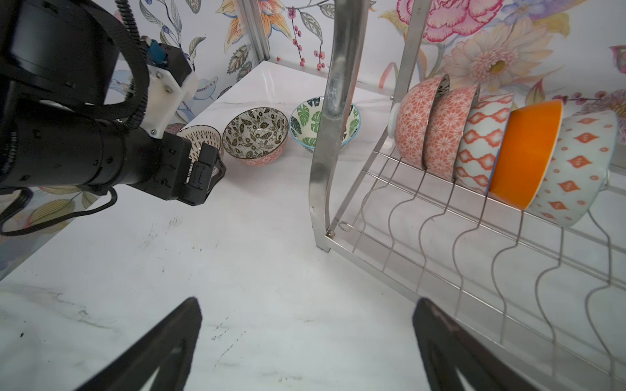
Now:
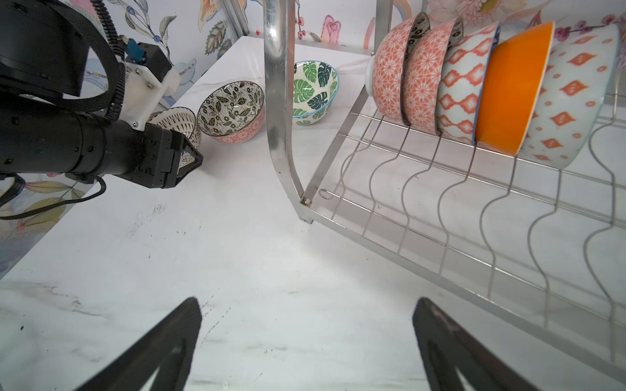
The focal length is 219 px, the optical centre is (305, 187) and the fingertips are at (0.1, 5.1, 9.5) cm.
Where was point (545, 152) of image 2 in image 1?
[551, 211]
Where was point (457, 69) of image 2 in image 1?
[476, 130]
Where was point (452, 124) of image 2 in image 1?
[468, 175]
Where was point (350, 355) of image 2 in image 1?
[362, 388]
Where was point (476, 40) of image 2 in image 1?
[495, 107]
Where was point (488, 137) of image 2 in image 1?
[500, 190]
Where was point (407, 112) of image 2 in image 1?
[426, 159]
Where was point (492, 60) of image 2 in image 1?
[508, 127]
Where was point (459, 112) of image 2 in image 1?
[477, 167]
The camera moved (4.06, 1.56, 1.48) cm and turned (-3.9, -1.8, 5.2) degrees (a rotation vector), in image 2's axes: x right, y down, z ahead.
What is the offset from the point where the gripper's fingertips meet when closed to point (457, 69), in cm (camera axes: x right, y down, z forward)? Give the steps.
Same point in image 1: (476, 130)
Lens distortion: small
Corrected for the turn = (476, 130) rotated by (3.9, 1.8, -5.2) degrees = (485, 96)
Disparity in x = 485 - 457 = 28 px
Pixels from centre = 485 - 305 = 180 px
Depth = (focal length * move right - pixels from centre * move ahead) / disparity = (219 * 4.06 - 180 * 1.48) / 28 = (889.14 - 266.4) / 28 = 622.74 / 28 = 22.2 cm
Right of the camera: about 15.4 cm
Down from the camera: about -11.2 cm
Offset = (right, down, depth) - fingertips = (15.4, -11.2, 22.2) - (0.1, 5.1, 9.5) = (15.3, -16.3, 12.7) cm
Is that point where the fingertips would close? no
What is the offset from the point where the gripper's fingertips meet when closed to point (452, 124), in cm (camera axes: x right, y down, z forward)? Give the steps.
Same point in image 1: (468, 175)
Lens distortion: small
Corrected for the turn = (468, 175) rotated by (3.9, 1.8, -5.2) degrees = (478, 144)
Disparity in x = 478 - 452 = 26 px
Pixels from centre = 478 - 305 = 173 px
Depth = (focal length * move right - pixels from centre * move ahead) / disparity = (219 * 4.06 - 173 * 1.48) / 26 = (889.14 - 256.04) / 26 = 633.1 / 26 = 24.4 cm
Right of the camera: about 16.4 cm
Down from the camera: about -6.6 cm
Offset = (right, down, depth) - fingertips = (16.4, -6.6, 24.4) - (0.1, 5.1, 9.5) = (16.3, -11.7, 14.9) cm
Is that point where the fingertips would close? no
